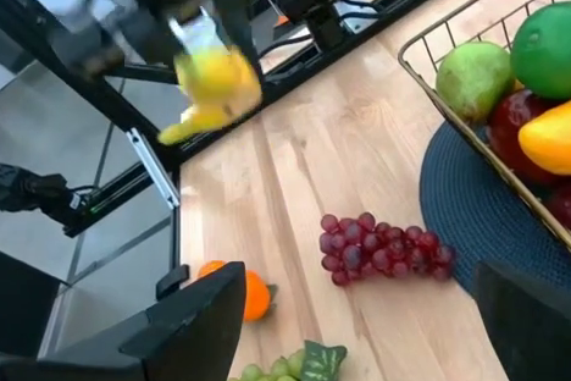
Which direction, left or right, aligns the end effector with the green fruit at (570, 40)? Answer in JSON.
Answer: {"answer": "right"}
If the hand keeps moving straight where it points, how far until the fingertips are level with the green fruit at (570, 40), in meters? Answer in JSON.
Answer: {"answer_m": 0.192}
